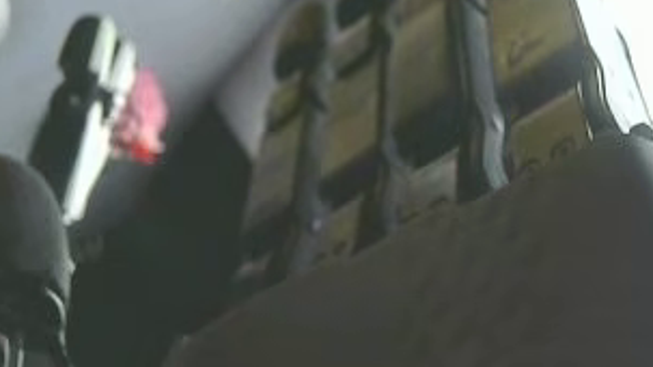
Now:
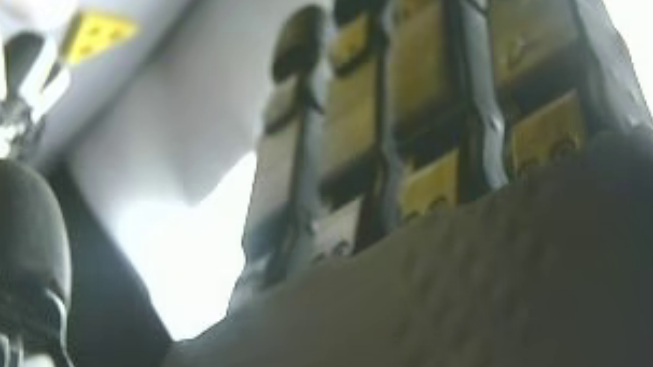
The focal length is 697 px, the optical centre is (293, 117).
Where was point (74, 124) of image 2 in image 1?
[225, 59]
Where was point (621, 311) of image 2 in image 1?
on the gripper
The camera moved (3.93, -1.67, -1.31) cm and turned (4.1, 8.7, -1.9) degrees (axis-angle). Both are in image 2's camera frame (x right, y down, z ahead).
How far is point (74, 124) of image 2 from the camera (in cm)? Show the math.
In image 1: (225, 59)
Lens distortion: small
Without the rotation = (225, 59) rotated by (-4.1, -8.7, 1.9) degrees = (117, 104)
Shift in x = 117 - 74 = 43 px
Pixels from centre = 117 - 293 = -176 px
Depth = (focal length · move right - pixels from centre · move ahead) / shift = (697 · 3.93 - (-176) · (-1.31)) / 43 = (2739.21 - 230.56) / 43 = 2508.65 / 43 = 58.3 cm
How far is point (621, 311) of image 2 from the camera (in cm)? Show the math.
In image 1: it moves with the camera, so can't triangulate
Depth by eye ≈ 5.7 cm
